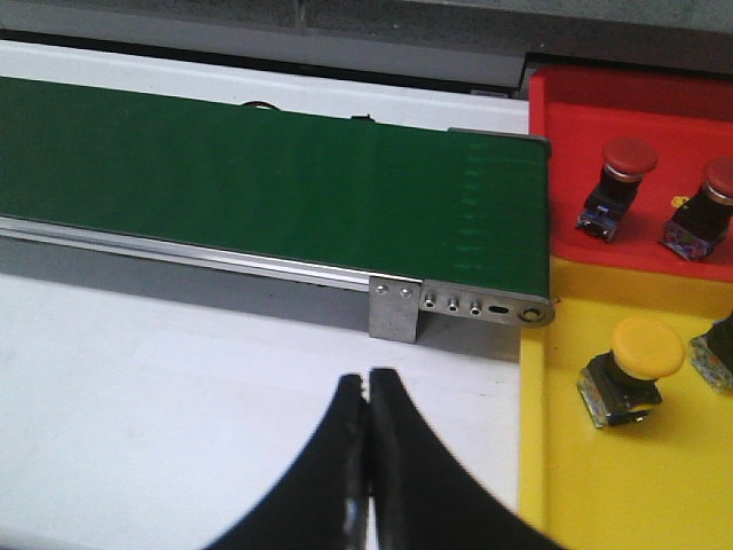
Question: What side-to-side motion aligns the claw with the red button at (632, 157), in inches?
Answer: Right: 7.3 inches.

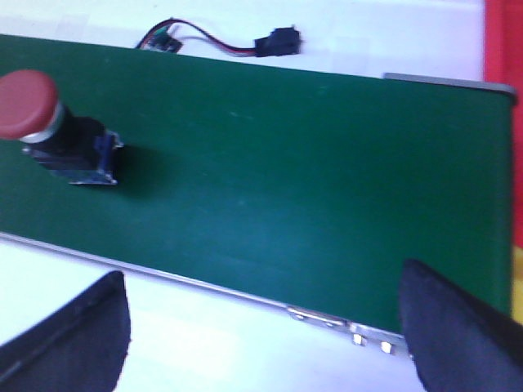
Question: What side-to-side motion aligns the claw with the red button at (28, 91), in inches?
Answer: Left: 4.4 inches.

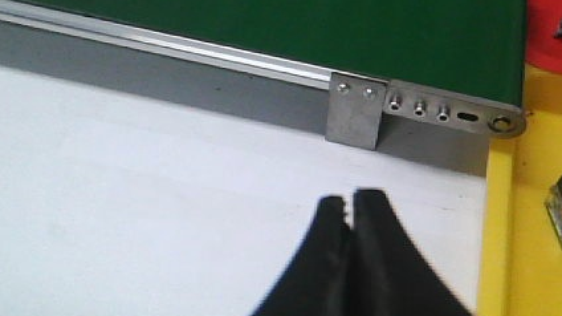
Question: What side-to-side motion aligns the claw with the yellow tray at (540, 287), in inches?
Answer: Right: 4.1 inches.

